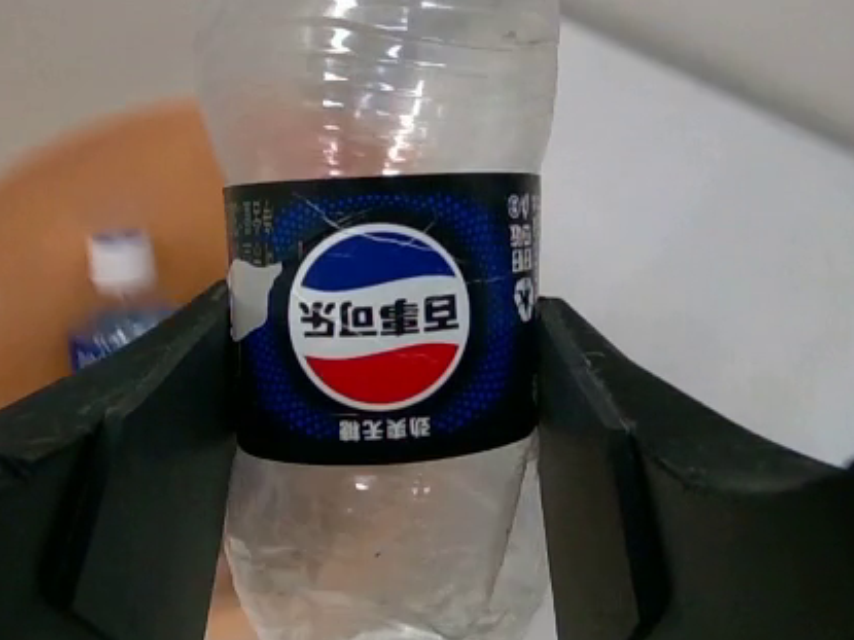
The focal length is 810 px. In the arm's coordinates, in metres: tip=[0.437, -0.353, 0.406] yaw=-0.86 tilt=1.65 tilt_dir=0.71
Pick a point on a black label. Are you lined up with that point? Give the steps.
Black label: at (383, 293)
Where the gripper would land if lowered straight down: (388, 309)
Gap right in the image ≈ 0.001 m
Gap up in the image ≈ -0.017 m
Image right, in the arm's axes = (cos(yaw), sin(yaw)) = (cos(-0.86), sin(-0.86)) = (0.652, -0.758)
Image up, in the arm's axes = (-sin(yaw), cos(yaw)) = (0.758, 0.652)
Move = gap right * image right + gap up * image up = 0.001 * (0.652, -0.758) + (-0.017) * (0.758, 0.652) = (-0.012, -0.012) m
Target = tip + move = (0.437, -0.353) + (-0.012, -0.012) = (0.425, -0.365) m
Distance to move = sqrt((-0.012)^2 + (-0.012)^2) = 0.017 m
Lined up (within 0.02 m)? 0.017 < 0.02, so yes
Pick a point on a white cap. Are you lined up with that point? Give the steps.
White cap: at (122, 264)
Where the gripper would land if lowered straight down: (388, 309)
Gap right in the image ≈ -0.147 m
Gap up in the image ≈ 0.169 m
Image right, in the arm's axes = (cos(yaw), sin(yaw)) = (cos(-0.86), sin(-0.86)) = (0.652, -0.758)
Image up, in the arm's axes = (-sin(yaw), cos(yaw)) = (0.758, 0.652)
Move = gap right * image right + gap up * image up = -0.147 * (0.652, -0.758) + 0.169 * (0.758, 0.652) = (0.032, 0.222) m
Target = tip + move = (0.437, -0.353) + (0.032, 0.222) = (0.469, -0.131) m
Distance to move = sqrt(0.032^2 + 0.222^2) = 0.224 m
Lined up (within 0.02 m)? 0.224 >= 0.02, so no
